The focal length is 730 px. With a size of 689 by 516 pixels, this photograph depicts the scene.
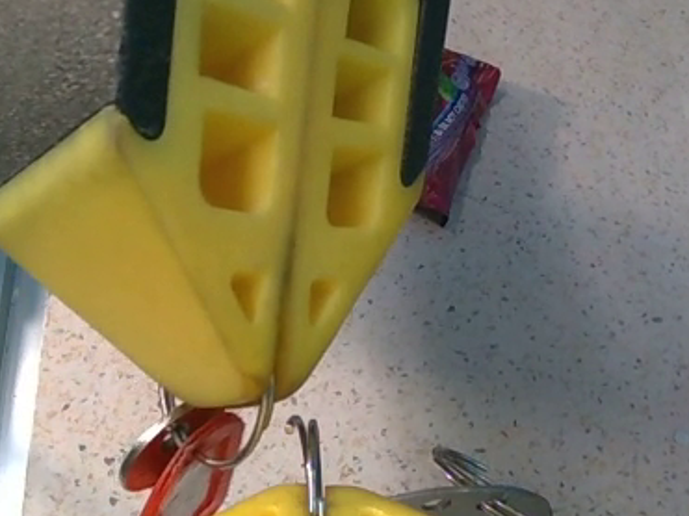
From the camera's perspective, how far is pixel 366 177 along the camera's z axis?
9.9 cm

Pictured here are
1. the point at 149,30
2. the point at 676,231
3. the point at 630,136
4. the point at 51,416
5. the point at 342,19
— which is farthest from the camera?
the point at 630,136

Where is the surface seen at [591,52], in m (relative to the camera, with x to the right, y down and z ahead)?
(0.171, -0.143, 0.511)

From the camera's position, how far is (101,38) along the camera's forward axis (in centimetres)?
7.0

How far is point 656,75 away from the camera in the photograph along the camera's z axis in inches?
19.87

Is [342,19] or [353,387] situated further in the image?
[353,387]

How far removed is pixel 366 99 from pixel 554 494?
0.831ft

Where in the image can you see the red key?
[182, 477]

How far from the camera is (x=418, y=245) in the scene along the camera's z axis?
0.381m

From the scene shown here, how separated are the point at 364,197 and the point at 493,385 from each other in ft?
0.832

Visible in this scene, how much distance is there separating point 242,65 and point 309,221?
0.020 m

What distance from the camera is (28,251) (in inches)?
3.31

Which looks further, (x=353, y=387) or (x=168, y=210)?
(x=353, y=387)

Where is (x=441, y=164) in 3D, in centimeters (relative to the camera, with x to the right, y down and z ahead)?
(5.1, -5.0, 39.1)

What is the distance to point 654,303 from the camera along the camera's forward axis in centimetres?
37.7

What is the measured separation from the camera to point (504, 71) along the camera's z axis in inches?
19.09

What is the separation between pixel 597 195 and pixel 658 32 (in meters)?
0.194

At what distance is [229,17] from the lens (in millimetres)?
78
